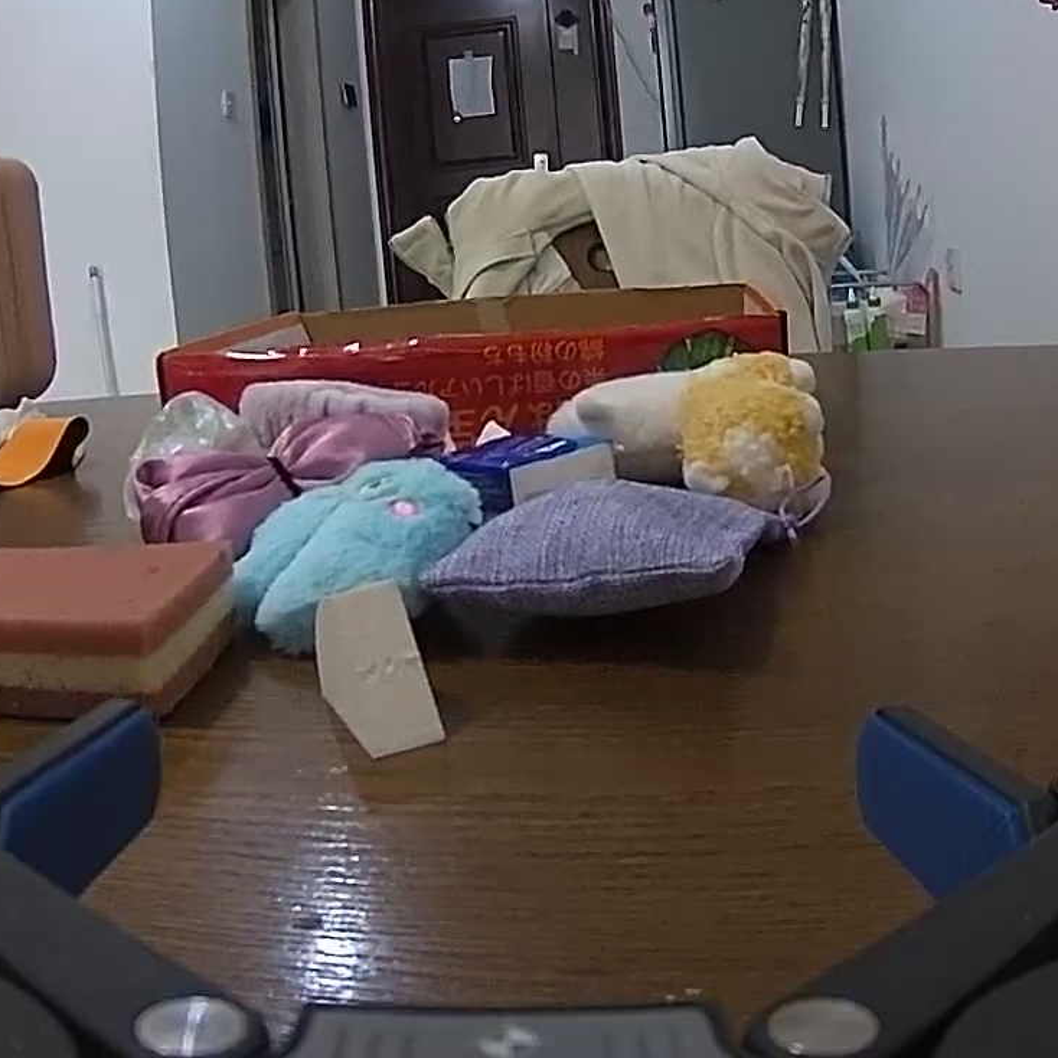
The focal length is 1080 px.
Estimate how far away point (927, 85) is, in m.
2.02
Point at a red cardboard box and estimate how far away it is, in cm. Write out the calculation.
Position in the image: (505, 361)
Endpoints: (160, 392), (785, 347)
Span in pixels = sqrt((785 - 160)^2 + (392 - 347)^2) = 627 px
Actual span: about 32.5 cm
Distance = focal length * actual span / span in pixels = 1080 * 32.5 / 627 = 56.0 cm
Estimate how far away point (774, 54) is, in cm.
305.7
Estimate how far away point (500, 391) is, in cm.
52.7
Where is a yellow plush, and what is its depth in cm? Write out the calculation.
Position in the image: (744, 412)
Endpoints: (679, 434), (822, 434)
Span in pixels = 822 - 679 = 143 px
Actual span: about 5.6 cm
Distance = focal length * actual span / span in pixels = 1080 * 5.6 / 143 = 42.3 cm
